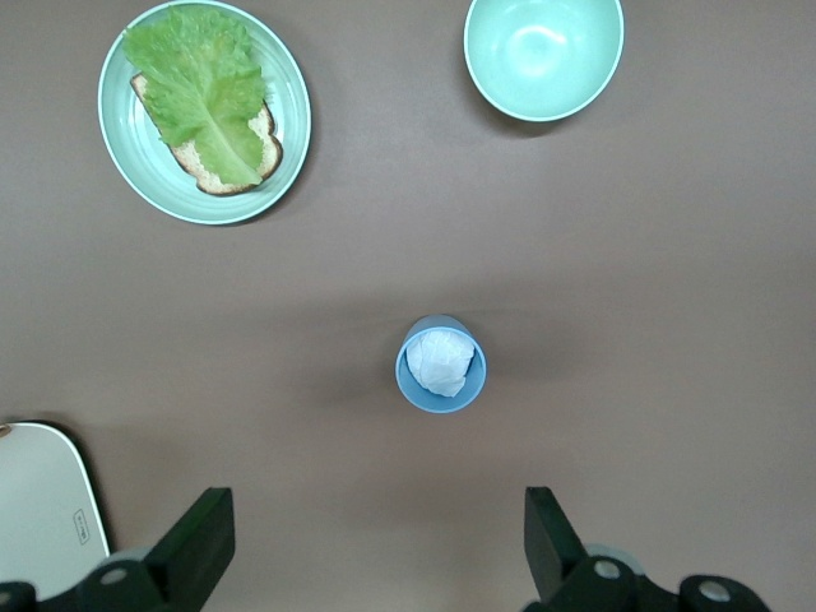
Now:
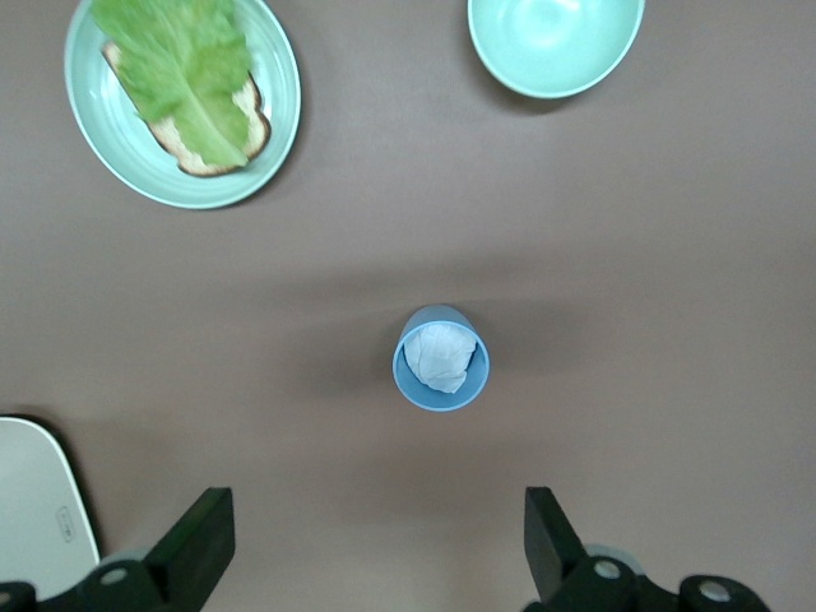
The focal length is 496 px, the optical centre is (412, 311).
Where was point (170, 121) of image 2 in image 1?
[190, 145]
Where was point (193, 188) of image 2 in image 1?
[210, 205]
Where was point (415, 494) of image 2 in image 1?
[417, 498]
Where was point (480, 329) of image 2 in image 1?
[478, 337]
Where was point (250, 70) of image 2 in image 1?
[265, 98]
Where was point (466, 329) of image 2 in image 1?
[464, 336]
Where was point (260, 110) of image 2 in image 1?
[273, 134]
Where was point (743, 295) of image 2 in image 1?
[728, 304]
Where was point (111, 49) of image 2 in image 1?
[139, 80]
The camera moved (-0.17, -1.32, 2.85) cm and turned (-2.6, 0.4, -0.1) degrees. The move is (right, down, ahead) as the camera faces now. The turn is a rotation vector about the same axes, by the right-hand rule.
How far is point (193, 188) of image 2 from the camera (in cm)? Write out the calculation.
In image 1: (210, 205)
Lens distortion: small
Corrected for the turn = (210, 205) rotated by (2.6, -0.4, 0.1) degrees = (204, 181)
Shift in x = 204 - 193 = 11 px
Pixels from centre = 204 - 412 = -208 px
Depth = (focal length * move right - pixels from centre * move ahead) / shift = (496 * (-0.17) - (-208) * 2.85) / 11 = (-84.32 - (-592.8)) / 11 = 508.48 / 11 = 46.2 cm
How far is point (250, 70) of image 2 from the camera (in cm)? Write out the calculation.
In image 1: (265, 98)
Lens distortion: small
Corrected for the turn = (265, 98) rotated by (2.6, -0.4, 0.1) degrees = (258, 70)
Shift in x = 258 - 250 = 8 px, too small to triangulate
Depth ≈ 43.0 cm
